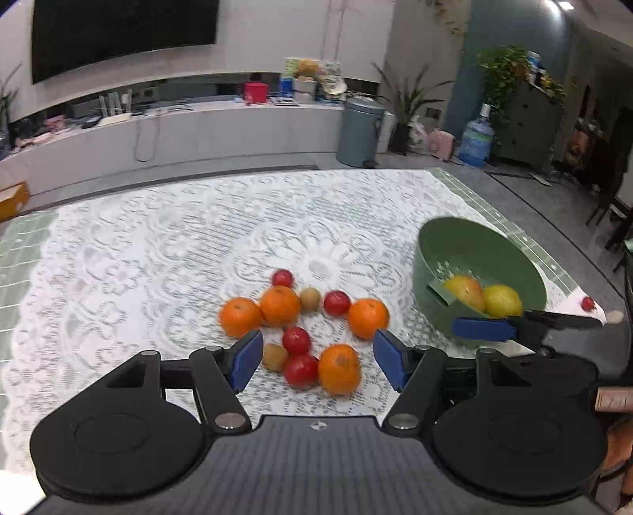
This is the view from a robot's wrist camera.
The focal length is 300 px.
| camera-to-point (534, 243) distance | 0.55 m |
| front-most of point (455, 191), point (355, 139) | Point (455, 191) |
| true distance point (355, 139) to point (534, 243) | 1.32 m |
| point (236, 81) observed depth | 1.58 m |
